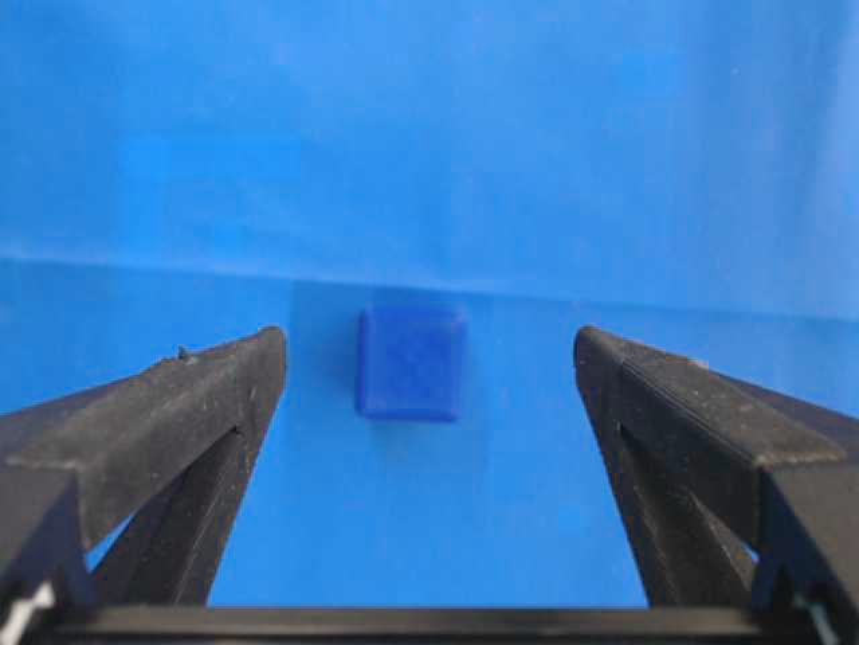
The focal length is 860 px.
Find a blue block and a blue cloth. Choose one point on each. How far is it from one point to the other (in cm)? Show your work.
Blue block: pixel (412, 364), depth ≈ 30.3 cm
Blue cloth: pixel (430, 135), depth ≈ 33.8 cm
Difference in the image plane ≈ 8.9 cm
Depth difference = 33.8 - 30.3 = 3.5 cm
Distance = sqrt(difference in the image plane^2 + depth difference^2) = sqrt(8.9^2 + 3.5^2) = 9.6 cm
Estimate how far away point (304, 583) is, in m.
0.340
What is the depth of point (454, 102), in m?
0.337
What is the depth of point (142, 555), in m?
0.127
